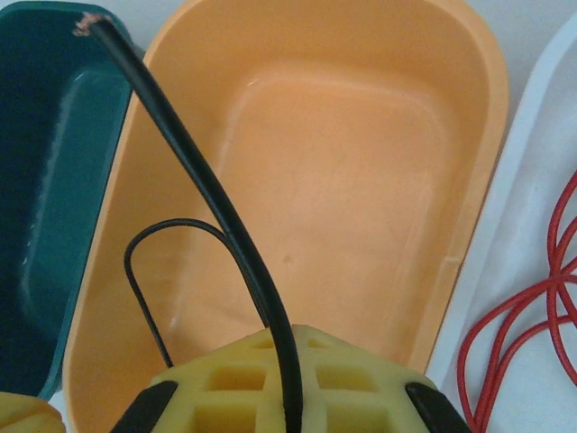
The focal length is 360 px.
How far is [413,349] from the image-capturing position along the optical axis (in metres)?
0.116

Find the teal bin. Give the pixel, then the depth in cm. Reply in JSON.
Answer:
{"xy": [45, 180], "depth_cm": 29.8}

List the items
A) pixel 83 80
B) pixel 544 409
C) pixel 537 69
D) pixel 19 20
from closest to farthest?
pixel 537 69, pixel 544 409, pixel 19 20, pixel 83 80

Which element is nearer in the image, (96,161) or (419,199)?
(419,199)

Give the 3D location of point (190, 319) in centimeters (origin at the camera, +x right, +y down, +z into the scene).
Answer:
(-6.2, 6.7, 22.8)

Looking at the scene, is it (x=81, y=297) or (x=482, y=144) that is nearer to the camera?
(x=482, y=144)

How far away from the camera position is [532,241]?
0.152m

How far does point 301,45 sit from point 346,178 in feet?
0.234

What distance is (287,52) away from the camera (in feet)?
0.615

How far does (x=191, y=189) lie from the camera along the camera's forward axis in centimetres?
22.2

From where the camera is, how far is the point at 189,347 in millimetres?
227

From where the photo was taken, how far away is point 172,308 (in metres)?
0.230

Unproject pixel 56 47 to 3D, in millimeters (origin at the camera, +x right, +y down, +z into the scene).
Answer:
(-168, -123, 255)

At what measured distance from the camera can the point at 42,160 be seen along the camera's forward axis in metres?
0.294

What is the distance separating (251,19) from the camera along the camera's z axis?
0.553 feet

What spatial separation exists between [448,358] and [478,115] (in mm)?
83

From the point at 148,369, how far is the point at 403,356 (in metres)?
0.156

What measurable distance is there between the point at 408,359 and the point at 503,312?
6.7cm
